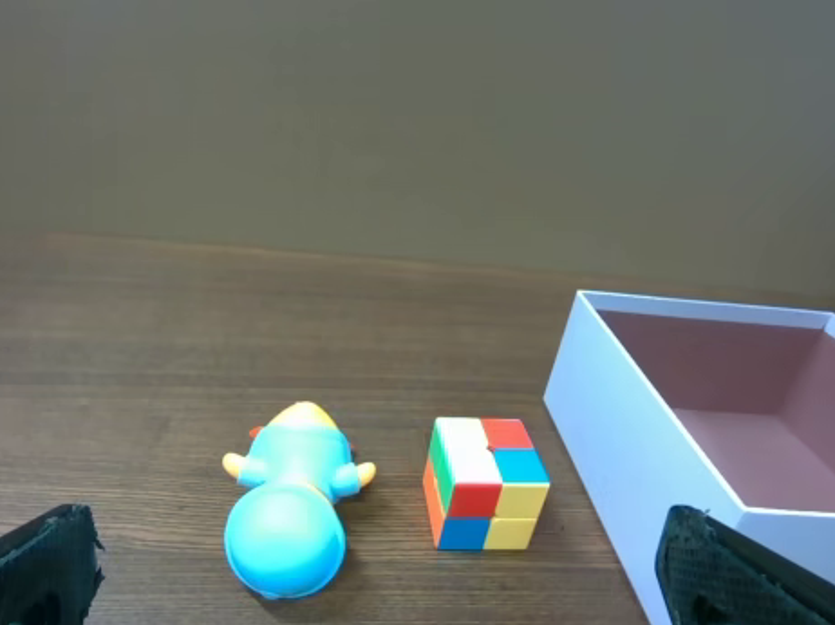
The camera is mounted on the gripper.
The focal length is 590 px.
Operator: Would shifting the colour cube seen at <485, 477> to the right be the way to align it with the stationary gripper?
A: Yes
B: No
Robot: B: No
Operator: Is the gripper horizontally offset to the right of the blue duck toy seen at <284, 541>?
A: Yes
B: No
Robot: A: Yes
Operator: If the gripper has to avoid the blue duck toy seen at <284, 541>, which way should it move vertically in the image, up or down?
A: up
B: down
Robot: A: up
